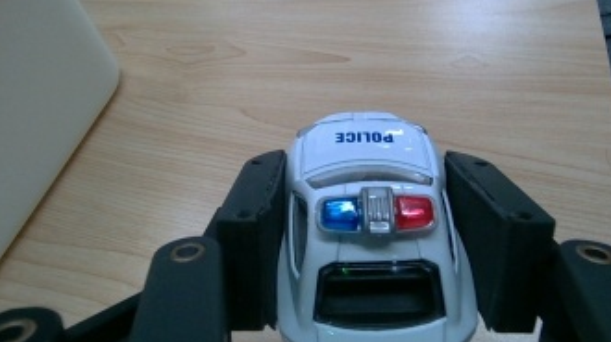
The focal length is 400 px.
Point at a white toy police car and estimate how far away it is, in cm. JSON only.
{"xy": [378, 317], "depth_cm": 7.6}
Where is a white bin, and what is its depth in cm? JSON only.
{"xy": [26, 63], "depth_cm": 19.3}
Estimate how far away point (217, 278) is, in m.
0.063
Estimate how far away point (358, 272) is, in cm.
7.9
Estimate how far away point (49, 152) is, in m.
0.217
